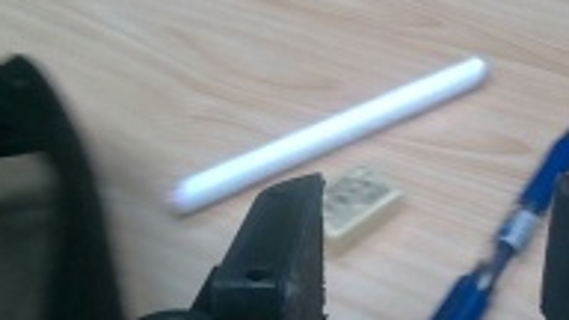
Checking: how far is pixel 327,277 from my camera right now?
22.7 cm

Work out how far pixel 437,140 is from the camera's viewpoint.
26.4 cm

What's the camera's distance to pixel 197,140?
28.4 cm

What distance is pixel 93,102 from the camera at?
31.1 cm

Does pixel 158,102 sit beyond the 20 cm mark from the camera?
yes

How far does the camera sit from pixel 466,45?
30.4 cm

